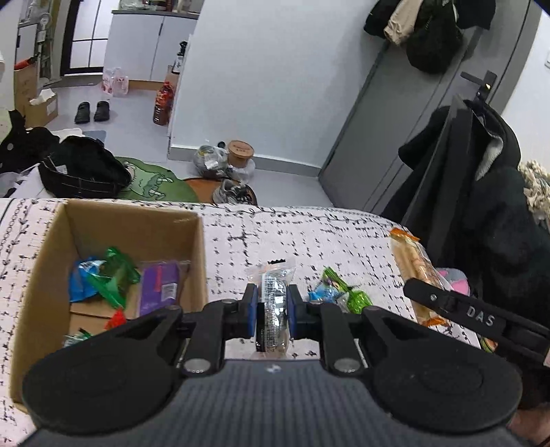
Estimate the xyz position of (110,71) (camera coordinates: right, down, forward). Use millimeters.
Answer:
(-1376, -1344, 1528)

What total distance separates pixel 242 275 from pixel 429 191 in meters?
0.446

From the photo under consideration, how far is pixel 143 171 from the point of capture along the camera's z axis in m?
1.101

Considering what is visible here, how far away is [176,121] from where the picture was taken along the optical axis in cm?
115.6

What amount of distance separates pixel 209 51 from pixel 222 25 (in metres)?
0.142

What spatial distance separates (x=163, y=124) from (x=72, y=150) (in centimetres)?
83.4

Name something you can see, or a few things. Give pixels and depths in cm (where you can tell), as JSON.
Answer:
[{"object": "clear packet", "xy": [273, 296]}, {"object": "bed", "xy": [309, 237], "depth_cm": 40.8}]

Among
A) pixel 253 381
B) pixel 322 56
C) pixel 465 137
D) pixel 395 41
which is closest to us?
pixel 253 381

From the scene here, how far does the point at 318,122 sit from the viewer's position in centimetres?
133.3

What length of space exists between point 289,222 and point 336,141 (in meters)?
1.209

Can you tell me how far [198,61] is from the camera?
3.161 ft

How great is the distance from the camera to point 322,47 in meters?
1.012

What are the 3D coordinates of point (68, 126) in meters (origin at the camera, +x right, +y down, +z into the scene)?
(-1.320, -0.673, 1.159)

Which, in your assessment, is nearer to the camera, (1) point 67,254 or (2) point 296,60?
(1) point 67,254

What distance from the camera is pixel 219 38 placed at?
2.959 feet

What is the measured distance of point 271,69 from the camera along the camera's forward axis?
3.505 feet

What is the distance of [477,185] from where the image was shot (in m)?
0.404

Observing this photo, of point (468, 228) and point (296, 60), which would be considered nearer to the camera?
point (468, 228)
